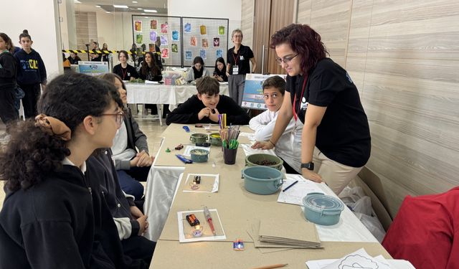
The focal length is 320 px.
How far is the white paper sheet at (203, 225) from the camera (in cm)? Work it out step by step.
Opposite edges: (178, 228), (223, 228)
Physical size ≈ 16.2 cm
Apparent size = 223 - 178 = 45 px
Depth = focal length * physical size / apparent size = 320 * 16.2 / 45 = 115.2 cm
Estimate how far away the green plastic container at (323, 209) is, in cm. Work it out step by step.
Opposite edges: (302, 207), (344, 207)
Physical size ≈ 15.8 cm
Apparent size = 344 - 302 = 42 px
Depth = focal length * physical size / apparent size = 320 * 15.8 / 42 = 120.4 cm
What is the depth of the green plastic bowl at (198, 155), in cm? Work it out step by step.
Opposite edges: (190, 155), (208, 155)
Physical size ≈ 10.6 cm
Apparent size = 208 - 190 = 18 px
Depth = focal length * physical size / apparent size = 320 * 10.6 / 18 = 188.4 cm
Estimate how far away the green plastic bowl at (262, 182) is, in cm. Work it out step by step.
Opposite edges: (242, 177), (283, 177)
Physical size ≈ 18.7 cm
Apparent size = 283 - 242 = 41 px
Depth = focal length * physical size / apparent size = 320 * 18.7 / 41 = 146.0 cm
